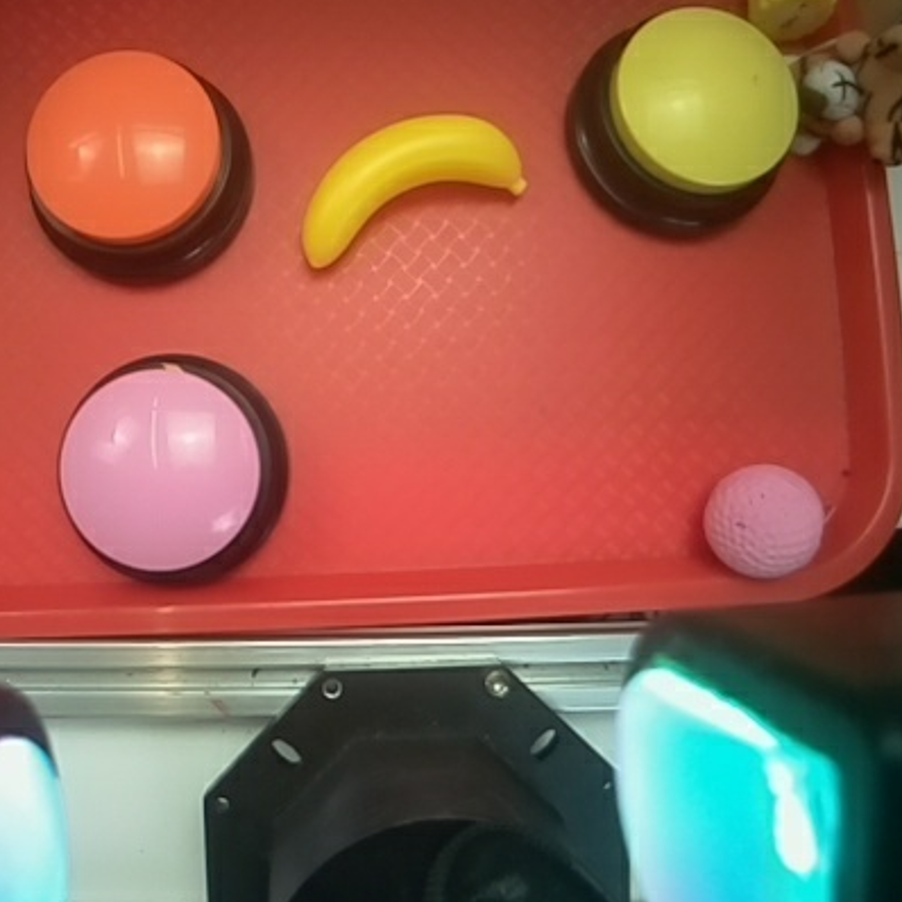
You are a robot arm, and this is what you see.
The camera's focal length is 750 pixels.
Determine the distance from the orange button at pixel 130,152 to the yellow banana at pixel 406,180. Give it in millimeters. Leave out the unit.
101
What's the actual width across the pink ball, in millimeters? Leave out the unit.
41
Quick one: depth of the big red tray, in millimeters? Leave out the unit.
289
